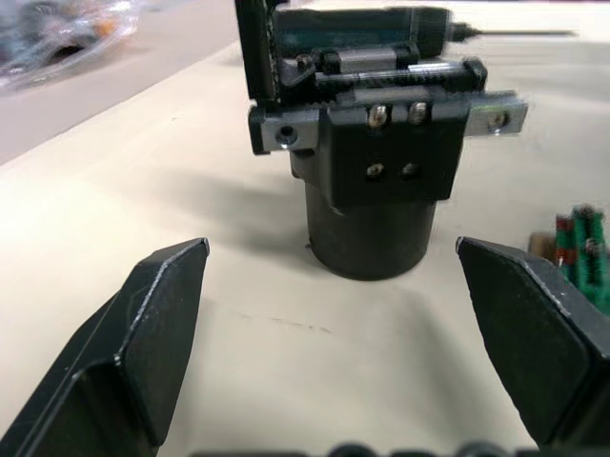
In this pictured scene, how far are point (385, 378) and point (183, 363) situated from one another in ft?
0.185

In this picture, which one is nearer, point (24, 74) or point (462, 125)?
point (462, 125)

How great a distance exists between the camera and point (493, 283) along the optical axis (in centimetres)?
8.4

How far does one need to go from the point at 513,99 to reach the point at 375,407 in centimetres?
8.9

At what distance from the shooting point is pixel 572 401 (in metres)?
0.061

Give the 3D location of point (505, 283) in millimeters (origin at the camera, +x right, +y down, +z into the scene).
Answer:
(42, 12, 78)

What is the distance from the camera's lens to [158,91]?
0.307 m

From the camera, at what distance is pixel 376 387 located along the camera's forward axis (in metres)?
0.104

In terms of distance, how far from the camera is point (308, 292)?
0.434ft

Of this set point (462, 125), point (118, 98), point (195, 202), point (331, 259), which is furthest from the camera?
point (118, 98)

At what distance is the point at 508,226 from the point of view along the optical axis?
151 millimetres

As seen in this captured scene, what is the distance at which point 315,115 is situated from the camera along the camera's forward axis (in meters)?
0.097

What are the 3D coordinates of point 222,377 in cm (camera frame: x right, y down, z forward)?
(-2.4, 4.5, 10.9)

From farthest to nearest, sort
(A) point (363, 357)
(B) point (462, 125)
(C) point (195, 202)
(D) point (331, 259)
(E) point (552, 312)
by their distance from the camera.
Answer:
(C) point (195, 202), (D) point (331, 259), (A) point (363, 357), (B) point (462, 125), (E) point (552, 312)

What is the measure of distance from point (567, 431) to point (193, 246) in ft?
0.274

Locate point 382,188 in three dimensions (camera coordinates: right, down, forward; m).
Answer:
(0.021, -0.010, 0.100)

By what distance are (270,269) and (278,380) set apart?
0.044 metres

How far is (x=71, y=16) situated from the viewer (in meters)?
0.338

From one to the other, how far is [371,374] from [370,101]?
0.074m

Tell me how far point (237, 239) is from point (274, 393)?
0.221 feet

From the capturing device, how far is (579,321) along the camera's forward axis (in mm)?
61

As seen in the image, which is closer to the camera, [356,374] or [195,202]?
[356,374]

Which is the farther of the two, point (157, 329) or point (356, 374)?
point (356, 374)
